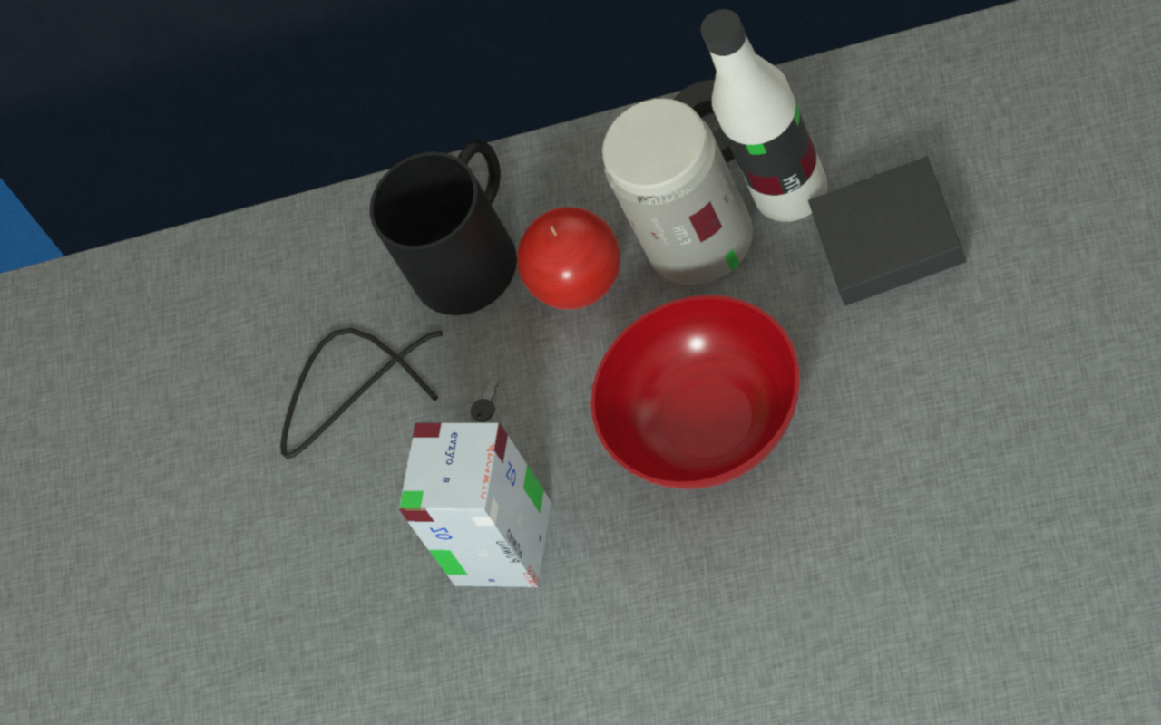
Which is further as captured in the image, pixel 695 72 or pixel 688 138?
pixel 695 72

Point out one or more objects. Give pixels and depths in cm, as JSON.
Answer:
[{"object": "bottle", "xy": [762, 123], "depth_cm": 246.6}, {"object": "mug", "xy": [433, 214], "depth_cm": 265.0}]

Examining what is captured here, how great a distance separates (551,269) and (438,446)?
20.5 centimetres

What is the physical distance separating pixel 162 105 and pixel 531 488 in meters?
0.775

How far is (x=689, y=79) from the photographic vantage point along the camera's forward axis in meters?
3.142

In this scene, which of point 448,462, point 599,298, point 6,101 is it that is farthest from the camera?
point 6,101

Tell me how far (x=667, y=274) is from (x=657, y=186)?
0.133 metres

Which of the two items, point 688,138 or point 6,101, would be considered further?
point 6,101

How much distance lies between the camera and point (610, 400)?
2510 mm

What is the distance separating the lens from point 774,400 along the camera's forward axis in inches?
98.28

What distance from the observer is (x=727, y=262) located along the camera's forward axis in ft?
8.394

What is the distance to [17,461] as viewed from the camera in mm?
2682

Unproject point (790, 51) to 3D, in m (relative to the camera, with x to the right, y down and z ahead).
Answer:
(0.200, -0.297, 3.123)

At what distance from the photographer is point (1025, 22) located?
2612 mm

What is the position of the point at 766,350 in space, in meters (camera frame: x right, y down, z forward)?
(0.143, -0.009, 2.504)

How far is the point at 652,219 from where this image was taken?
2.491m

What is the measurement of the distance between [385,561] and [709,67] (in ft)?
2.577

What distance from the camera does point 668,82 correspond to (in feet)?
10.308
